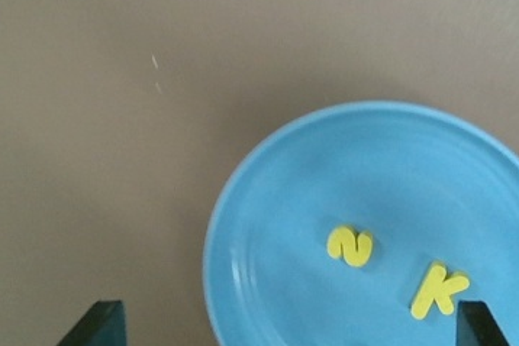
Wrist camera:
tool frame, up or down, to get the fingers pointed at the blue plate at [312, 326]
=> Down
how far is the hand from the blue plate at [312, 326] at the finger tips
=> Approximately 0.171 m
